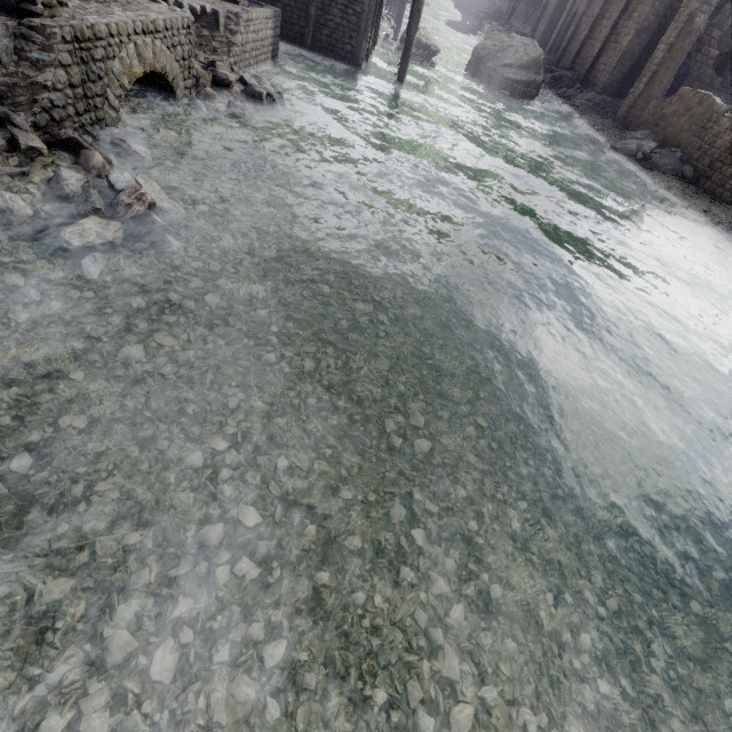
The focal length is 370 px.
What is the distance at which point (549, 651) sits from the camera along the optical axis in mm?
3748

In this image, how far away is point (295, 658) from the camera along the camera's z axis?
3039 millimetres

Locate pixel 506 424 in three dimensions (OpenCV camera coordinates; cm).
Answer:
(219, 92, 573)

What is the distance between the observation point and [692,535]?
5348 mm

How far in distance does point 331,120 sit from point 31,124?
9.67 m

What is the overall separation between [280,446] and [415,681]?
2554 mm

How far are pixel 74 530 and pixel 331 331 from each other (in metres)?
3.88

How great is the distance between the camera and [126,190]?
551 centimetres

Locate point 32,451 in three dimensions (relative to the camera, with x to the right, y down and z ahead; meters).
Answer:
(-3.12, 0.80, 3.42)

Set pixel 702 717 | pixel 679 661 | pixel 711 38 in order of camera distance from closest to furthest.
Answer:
pixel 702 717 → pixel 679 661 → pixel 711 38

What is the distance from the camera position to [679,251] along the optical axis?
14523mm

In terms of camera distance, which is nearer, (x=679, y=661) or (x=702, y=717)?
(x=702, y=717)

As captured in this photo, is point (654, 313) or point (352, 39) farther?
point (352, 39)

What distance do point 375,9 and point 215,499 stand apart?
2467 cm

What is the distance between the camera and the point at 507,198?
13.6 meters

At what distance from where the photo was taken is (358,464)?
447 cm

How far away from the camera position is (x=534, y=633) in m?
3.83

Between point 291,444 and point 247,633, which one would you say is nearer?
point 247,633

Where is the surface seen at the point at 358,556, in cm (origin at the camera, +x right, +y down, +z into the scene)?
(-8, 197, 378)

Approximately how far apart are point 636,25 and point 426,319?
37220 mm

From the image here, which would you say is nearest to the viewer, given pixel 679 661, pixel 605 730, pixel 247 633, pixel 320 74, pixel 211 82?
pixel 247 633

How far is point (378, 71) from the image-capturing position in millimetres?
21969

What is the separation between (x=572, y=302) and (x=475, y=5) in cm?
8396
